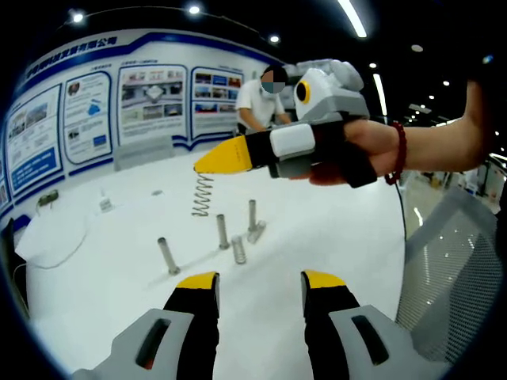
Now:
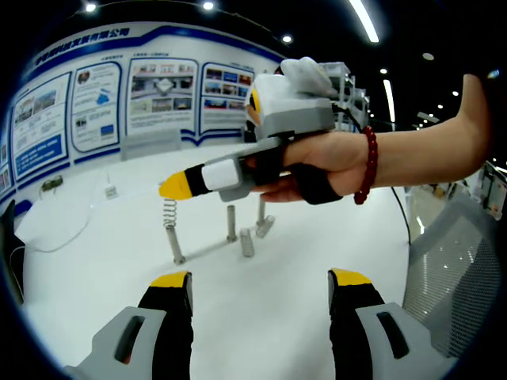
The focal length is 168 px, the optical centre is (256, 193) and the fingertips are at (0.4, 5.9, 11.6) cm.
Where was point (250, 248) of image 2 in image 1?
[242, 255]
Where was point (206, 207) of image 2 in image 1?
[195, 220]
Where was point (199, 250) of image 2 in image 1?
[192, 260]
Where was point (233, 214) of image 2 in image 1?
[223, 222]
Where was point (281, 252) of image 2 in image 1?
[274, 257]
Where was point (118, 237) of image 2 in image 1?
[115, 251]
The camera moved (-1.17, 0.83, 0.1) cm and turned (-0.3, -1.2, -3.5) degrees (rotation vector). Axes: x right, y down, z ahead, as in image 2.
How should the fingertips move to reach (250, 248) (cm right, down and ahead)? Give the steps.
Same point in image 1: (242, 255)
Lens distortion: small
With the camera's turn undone = (242, 255) rotated by (0.3, 1.2, 3.5) degrees = (242, 253)
Disparity in x = 242 − 250 = -8 px, too small to triangulate
Depth by eye ≈ 22.9 cm
Right of the camera ≈ -0.9 cm
Down from the camera ≈ 7.7 cm
Offset = (right, down, depth) − fingertips = (-0.9, 7.7, 22.9) − (0.4, 5.9, 11.6) = (-1.3, 1.8, 11.3) cm
If I closed now, would that point be between the fingertips? no
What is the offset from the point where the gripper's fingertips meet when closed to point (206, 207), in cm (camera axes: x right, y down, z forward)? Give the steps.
Same point in image 1: (195, 220)
Lens distortion: small
With the camera's turn undone = (195, 220) rotated by (0.3, 1.2, 3.5) degrees = (198, 215)
Disparity in x = 198 − 206 = -8 px, too small to triangulate
Depth by eye ≈ 34.1 cm
Right of the camera ≈ -10.6 cm
Down from the camera ≈ 2.9 cm
Offset = (right, down, depth) − fingertips = (-10.6, 2.9, 34.1) − (0.4, 5.9, 11.6) = (-11.0, -3.0, 22.5) cm
If I closed now, would that point be between the fingertips? no
